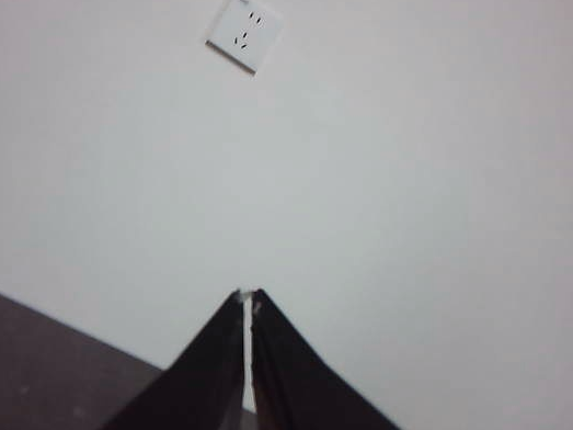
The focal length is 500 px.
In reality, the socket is 90 millimetres wide.
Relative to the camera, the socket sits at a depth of 726 millimetres.
